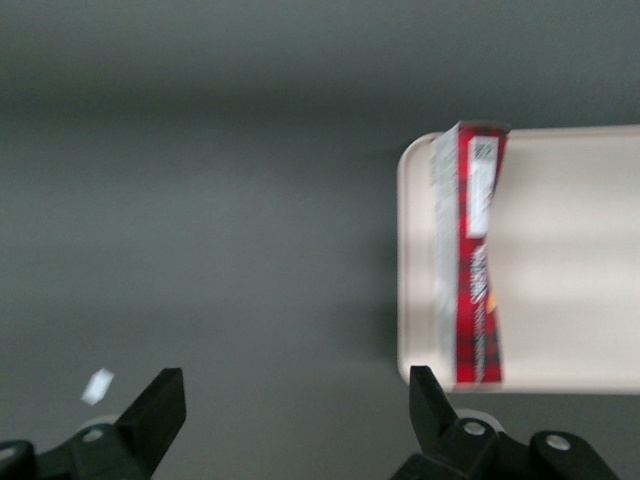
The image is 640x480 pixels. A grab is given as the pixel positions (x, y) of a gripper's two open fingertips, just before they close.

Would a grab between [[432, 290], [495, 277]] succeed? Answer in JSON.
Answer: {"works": true}

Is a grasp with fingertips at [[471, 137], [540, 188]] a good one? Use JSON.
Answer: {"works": false, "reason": "finger_hits_object"}

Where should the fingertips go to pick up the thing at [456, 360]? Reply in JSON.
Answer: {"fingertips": [[426, 253], [501, 256]]}

